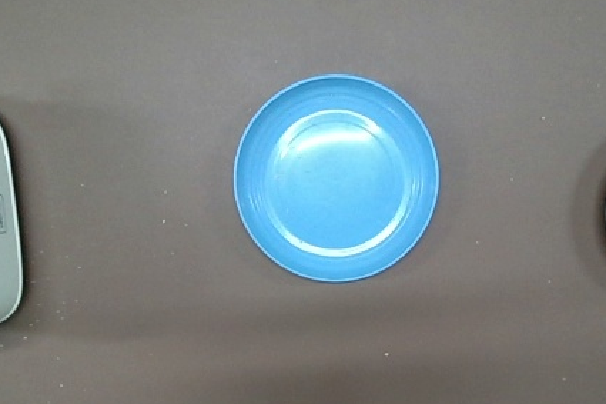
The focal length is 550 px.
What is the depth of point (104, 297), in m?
0.583
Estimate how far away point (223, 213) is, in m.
0.566
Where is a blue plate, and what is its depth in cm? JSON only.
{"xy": [335, 179], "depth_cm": 55.1}
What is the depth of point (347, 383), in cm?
59.2
